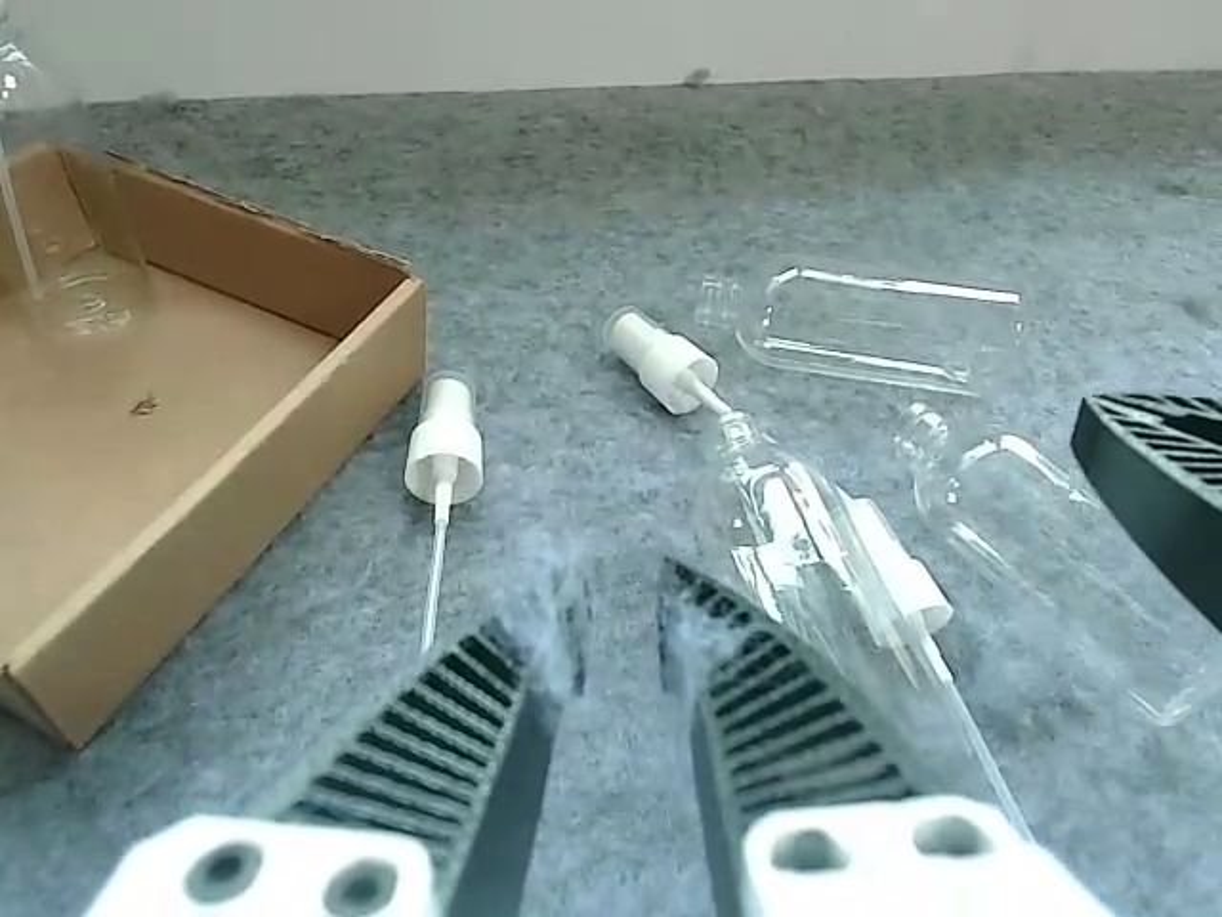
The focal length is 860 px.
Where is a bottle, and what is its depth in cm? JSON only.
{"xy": [1028, 526], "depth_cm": 28.4}
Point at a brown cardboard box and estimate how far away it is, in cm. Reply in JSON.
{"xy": [159, 453], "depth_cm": 26.3}
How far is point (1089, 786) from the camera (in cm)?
22.7
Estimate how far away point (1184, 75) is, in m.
0.55
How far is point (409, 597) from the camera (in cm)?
24.2
